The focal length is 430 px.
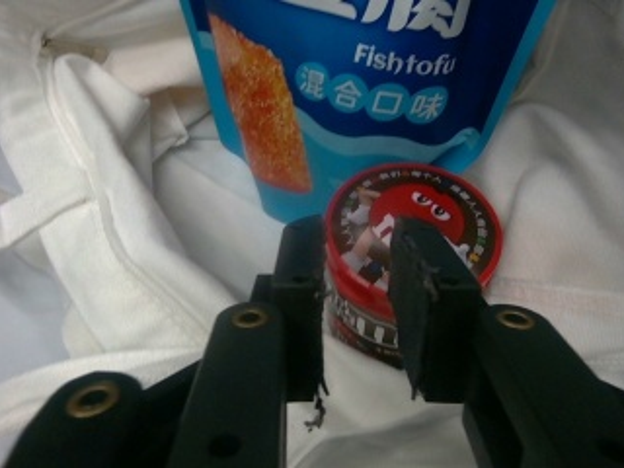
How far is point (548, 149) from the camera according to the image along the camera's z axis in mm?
181

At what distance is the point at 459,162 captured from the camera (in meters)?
0.180

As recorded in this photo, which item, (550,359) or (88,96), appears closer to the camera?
(550,359)

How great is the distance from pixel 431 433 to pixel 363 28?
0.152 meters

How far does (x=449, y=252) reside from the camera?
0.086 m

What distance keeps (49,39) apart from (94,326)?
171mm

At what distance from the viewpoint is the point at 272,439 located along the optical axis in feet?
0.159

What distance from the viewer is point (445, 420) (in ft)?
0.533

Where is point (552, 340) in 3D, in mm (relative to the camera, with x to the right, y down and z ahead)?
(37, 16, 64)

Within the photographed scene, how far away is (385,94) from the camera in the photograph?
0.154m

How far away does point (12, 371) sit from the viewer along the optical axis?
8.07 inches

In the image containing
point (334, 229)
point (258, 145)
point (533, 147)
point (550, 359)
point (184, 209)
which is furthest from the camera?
point (184, 209)

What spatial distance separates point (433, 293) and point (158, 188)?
0.227 meters

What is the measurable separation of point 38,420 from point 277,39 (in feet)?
0.482

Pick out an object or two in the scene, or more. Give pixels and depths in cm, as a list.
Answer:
- white tote bag (96, 195): 18.7 cm
- red round can (449, 221): 15.1 cm
- blue snack pouch (361, 78): 15.2 cm

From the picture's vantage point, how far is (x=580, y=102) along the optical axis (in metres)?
0.173

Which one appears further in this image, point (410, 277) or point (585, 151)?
point (585, 151)

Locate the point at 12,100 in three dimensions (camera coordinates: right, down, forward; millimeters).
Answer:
(-152, -68, 216)
